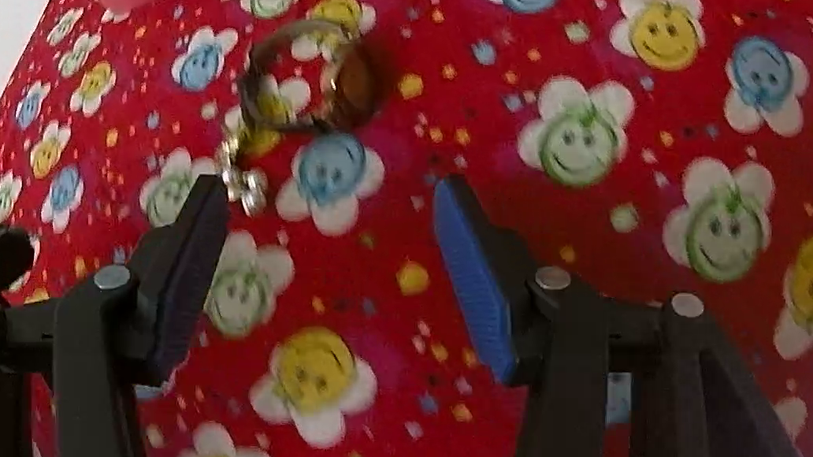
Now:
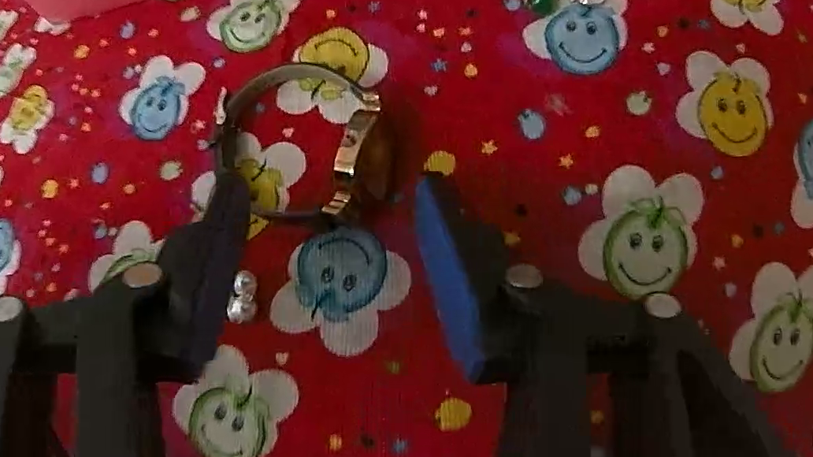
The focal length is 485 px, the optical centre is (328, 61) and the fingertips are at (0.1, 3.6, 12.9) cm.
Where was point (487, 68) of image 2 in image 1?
[451, 14]
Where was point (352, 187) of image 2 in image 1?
[335, 97]
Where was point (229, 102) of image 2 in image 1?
[254, 56]
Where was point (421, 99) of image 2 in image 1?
[398, 41]
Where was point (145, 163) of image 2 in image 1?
[189, 108]
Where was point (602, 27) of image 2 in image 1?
out of view
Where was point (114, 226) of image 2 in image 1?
[163, 157]
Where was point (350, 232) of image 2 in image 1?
[338, 136]
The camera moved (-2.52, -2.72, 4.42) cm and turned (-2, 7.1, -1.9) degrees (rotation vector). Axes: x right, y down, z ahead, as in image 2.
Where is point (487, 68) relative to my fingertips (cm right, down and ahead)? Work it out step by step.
In image 1: (451, 14)
Lens distortion: small
Corrected for the turn = (451, 14) rotated by (2, -7.1, 1.9) degrees = (391, 1)
Shift in x = 391 - 487 = -96 px
Pixels from centre = 391 - 328 = 63 px
Depth = (focal length * move right - pixels from centre * move ahead) / shift = (485 * (-2.52) - 63 * 4.42) / (-96) = (-1222.2 - 278.46) / (-96) = -1500.66 / (-96) = 15.6 cm
Right of the camera ~ 5.3 cm
Down from the camera ~ 0.2 cm
Offset = (right, down, depth) - fingertips = (5.3, 0.2, 15.6) - (0.1, 3.6, 12.9) = (5.2, -3.4, 2.7) cm
Would closing now pinch that exact spot? no
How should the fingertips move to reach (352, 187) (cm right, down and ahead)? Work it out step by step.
In image 1: (335, 97)
Lens distortion: small
Corrected for the turn = (335, 97) rotated by (2, -7.1, 1.9) degrees = (274, 79)
Shift in y = 79 - 187 = -108 px
Pixels from centre = 79 - 61 = 18 px
Depth = (focal length * move down - pixels from centre * move ahead) / shift = (485 * (-2.72) - 18 * 4.42) / (-108) = (-1319.2 - 79.56) / (-108) = -1398.76 / (-108) = 13.0 cm
Right of the camera = (x - centre x) * depth / focal length = (352 - 328) * 13.0 / 485 = 0.6 cm
Down from the camera = (y - centre y) * depth / focal length = (187 - 61) * 13.0 / 485 = 3.4 cm
Offset = (right, down, depth) - fingertips = (0.6, 3.4, 13.0) - (0.1, 3.6, 12.9) = (0.5, -0.2, 0.1) cm
Would closing now pinch that exact spot? yes
